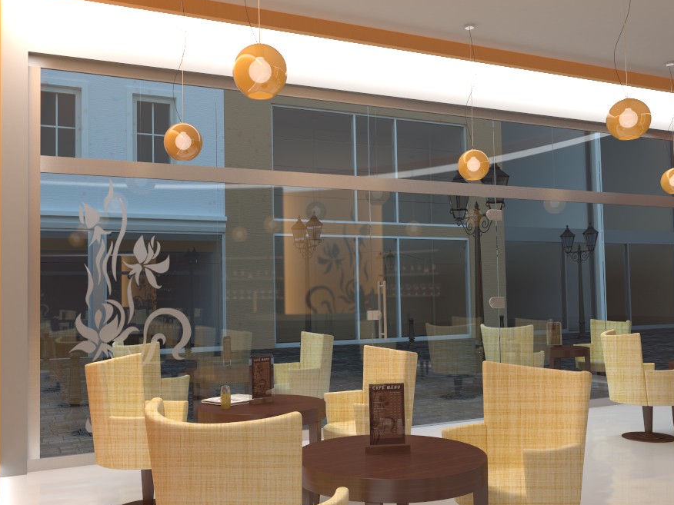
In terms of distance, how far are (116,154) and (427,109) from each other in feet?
11.1

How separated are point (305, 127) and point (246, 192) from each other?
0.93 metres

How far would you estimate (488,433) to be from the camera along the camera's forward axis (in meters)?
3.80

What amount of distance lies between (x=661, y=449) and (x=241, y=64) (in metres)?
4.97

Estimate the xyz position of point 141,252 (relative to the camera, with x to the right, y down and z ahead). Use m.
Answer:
(-1.75, 0.00, 6.07)

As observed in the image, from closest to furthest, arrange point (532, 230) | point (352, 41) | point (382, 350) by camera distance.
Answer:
point (382, 350) → point (352, 41) → point (532, 230)

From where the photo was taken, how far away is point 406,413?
3.13 meters

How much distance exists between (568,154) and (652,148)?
146 cm

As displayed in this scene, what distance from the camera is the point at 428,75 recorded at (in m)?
7.46

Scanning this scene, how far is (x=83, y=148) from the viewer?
5916 millimetres

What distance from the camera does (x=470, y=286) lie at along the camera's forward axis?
7.62 m

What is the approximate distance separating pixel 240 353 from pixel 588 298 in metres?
4.47

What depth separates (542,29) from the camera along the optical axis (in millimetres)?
6823

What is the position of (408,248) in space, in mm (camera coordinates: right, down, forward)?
(759, -40, 7301)

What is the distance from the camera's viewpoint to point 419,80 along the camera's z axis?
7403 millimetres

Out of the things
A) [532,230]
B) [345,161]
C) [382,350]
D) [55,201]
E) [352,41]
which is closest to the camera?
[382,350]

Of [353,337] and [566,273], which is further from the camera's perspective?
[566,273]

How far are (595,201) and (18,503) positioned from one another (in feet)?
23.2

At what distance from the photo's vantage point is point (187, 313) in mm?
6217

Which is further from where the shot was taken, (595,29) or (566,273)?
(566,273)

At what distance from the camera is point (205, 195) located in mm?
6369

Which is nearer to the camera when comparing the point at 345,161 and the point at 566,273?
the point at 345,161

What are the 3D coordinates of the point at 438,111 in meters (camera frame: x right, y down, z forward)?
(1.11, -1.56, 7.58)
